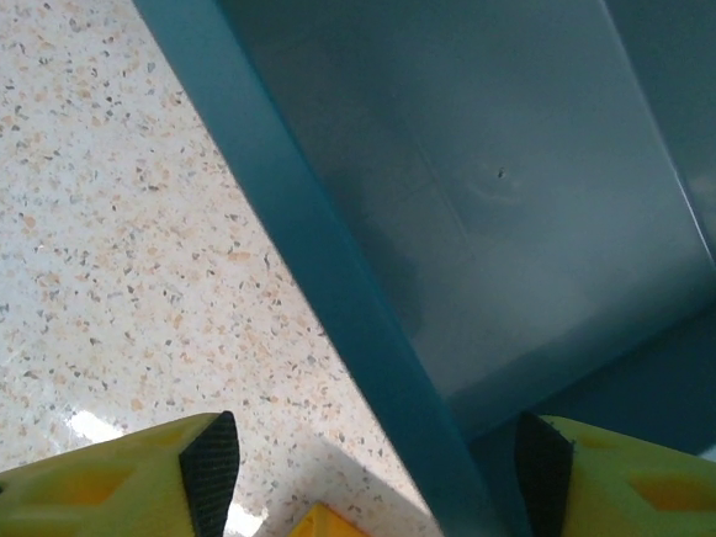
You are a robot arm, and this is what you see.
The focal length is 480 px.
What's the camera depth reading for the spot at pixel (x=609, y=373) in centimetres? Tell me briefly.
18.8 centimeters, roughly.

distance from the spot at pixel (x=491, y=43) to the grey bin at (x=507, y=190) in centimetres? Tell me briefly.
approx 5.5 centimeters

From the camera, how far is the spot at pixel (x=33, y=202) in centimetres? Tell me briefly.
Depth: 17.3 centimeters.

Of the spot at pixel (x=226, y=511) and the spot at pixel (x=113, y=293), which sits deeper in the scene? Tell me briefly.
The spot at pixel (x=113, y=293), by depth.

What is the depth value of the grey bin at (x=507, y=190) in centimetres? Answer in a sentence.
The depth is 18.3 centimeters.

